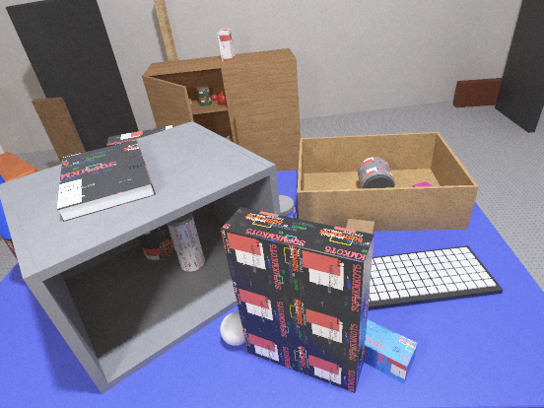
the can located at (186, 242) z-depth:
74.5 cm
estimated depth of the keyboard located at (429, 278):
71.0 cm
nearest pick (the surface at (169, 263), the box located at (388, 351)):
the box located at (388, 351)
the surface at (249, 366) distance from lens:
61.2 cm
